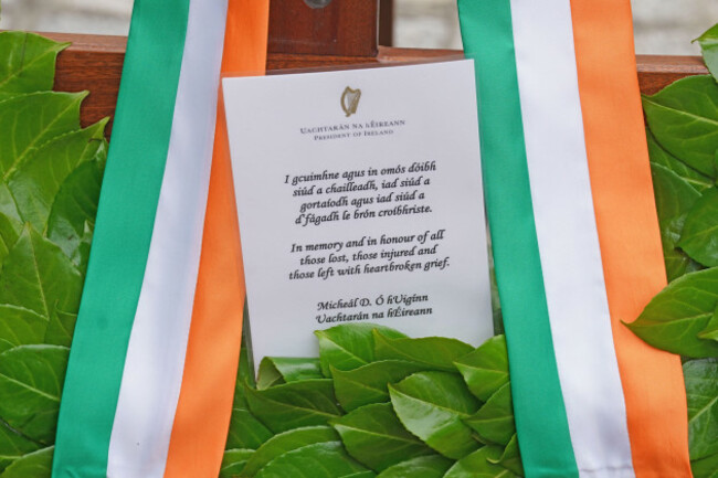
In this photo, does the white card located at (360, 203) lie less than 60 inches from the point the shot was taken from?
Yes.
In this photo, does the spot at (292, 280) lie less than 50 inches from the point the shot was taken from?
Yes.
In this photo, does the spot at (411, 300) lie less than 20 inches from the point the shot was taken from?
No.
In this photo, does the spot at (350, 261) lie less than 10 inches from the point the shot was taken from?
No.
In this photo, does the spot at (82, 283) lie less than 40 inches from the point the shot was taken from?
Yes.
